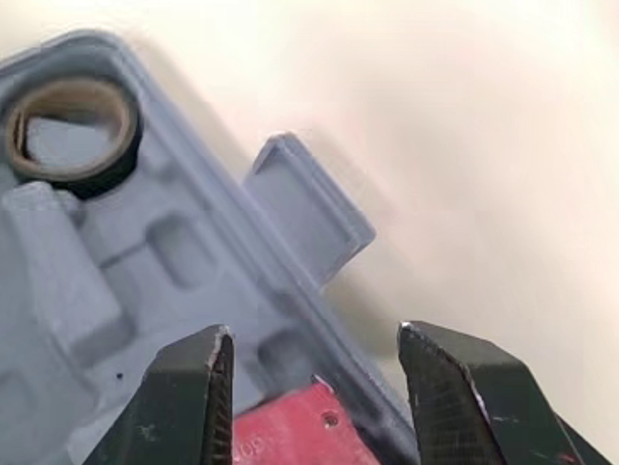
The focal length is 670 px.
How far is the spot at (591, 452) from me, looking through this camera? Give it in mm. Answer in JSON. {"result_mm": 66}
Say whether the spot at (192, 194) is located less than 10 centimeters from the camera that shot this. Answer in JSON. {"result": false}
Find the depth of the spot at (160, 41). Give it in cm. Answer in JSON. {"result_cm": 21.8}
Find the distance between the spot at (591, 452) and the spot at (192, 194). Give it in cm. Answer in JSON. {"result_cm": 13.7}
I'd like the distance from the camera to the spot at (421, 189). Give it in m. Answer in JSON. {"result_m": 0.196}
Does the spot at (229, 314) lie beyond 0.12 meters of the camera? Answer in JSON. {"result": true}
